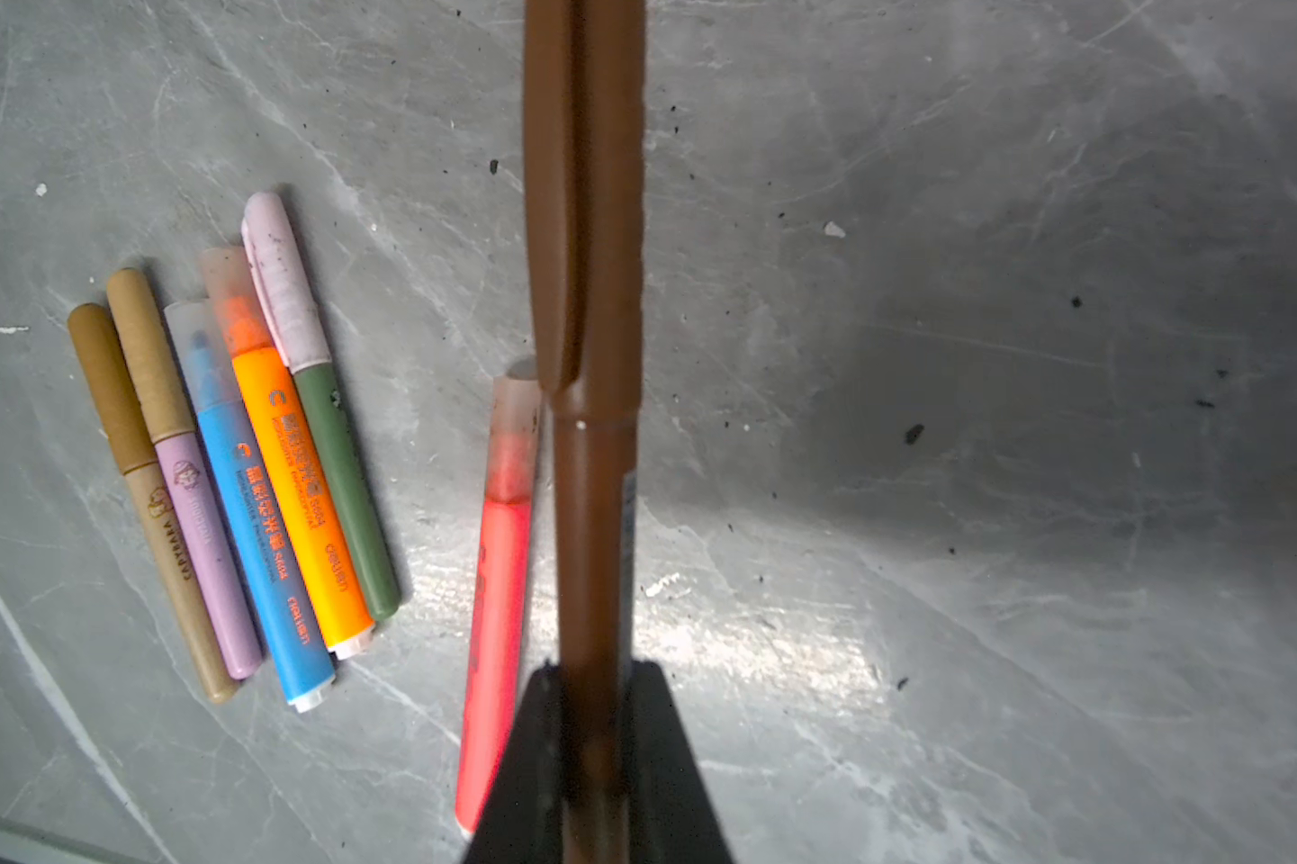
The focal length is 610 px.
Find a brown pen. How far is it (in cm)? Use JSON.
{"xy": [92, 326], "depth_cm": 21.4}
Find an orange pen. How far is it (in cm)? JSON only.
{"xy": [265, 382], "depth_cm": 19.8}
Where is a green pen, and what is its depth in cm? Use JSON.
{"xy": [277, 269], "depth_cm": 20.1}
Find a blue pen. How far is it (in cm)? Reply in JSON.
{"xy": [236, 464], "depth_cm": 20.0}
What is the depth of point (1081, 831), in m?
0.168
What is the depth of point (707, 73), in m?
0.189
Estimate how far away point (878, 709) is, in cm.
17.7
